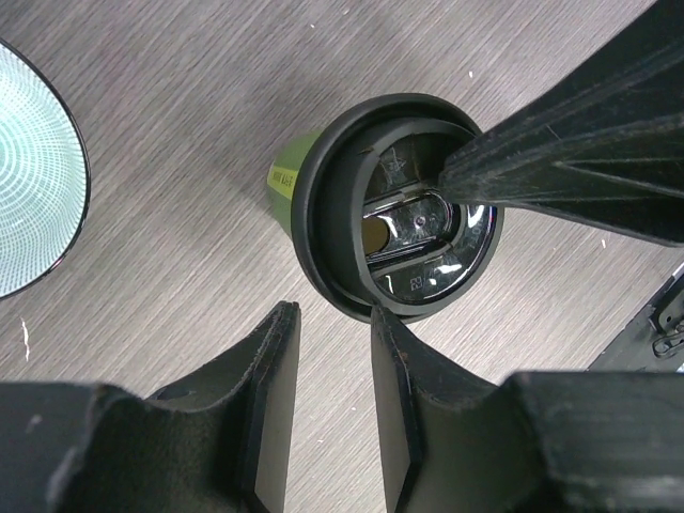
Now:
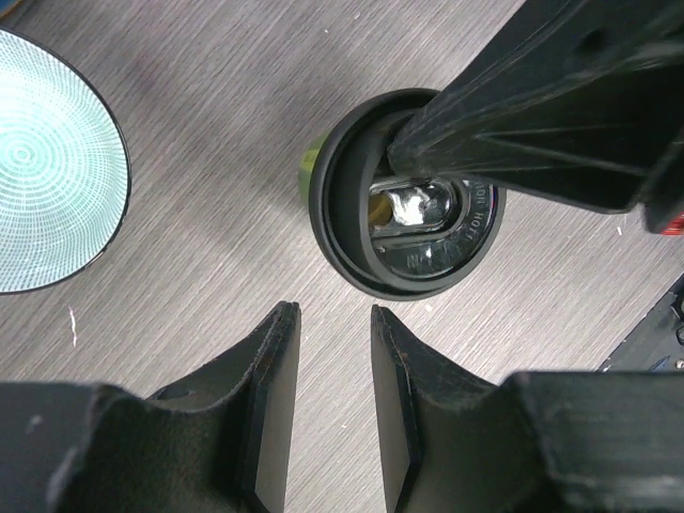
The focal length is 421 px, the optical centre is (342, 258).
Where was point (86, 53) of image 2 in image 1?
[42, 37]
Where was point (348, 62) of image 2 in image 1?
[335, 61]
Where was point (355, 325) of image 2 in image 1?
[335, 337]
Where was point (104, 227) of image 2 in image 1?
[62, 232]
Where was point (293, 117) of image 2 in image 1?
[274, 117]
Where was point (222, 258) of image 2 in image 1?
[194, 266]
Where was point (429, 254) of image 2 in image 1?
moved
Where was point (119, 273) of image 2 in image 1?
[79, 281]
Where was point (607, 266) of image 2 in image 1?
[590, 279]
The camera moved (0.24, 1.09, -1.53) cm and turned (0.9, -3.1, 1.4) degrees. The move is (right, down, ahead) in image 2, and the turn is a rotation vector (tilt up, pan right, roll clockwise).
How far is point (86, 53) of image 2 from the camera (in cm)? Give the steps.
Same point in image 1: (42, 37)
Lens distortion: small
With the camera's turn undone = (42, 37) rotated by (-0.9, 3.1, -1.4) degrees = (72, 60)
Shift in x = 72 − 86 = -14 px
Pixels from centre = 72 − 342 = -270 px
Depth = (focal length × move right − pixels from centre × move ahead) / shift = (421 × 0.24 − (-270) × (-1.53)) / (-14) = (101.04 − 413.1) / (-14) = -312.06 / (-14) = 22.3 cm
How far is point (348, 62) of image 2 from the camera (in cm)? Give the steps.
Same point in image 1: (335, 61)
Lens distortion: small
With the camera's turn undone = (335, 61) rotated by (-0.9, 3.1, -1.4) degrees = (353, 69)
Shift in y = 69 − 62 = 7 px, too small to triangulate
Depth by eye ≈ 25.9 cm
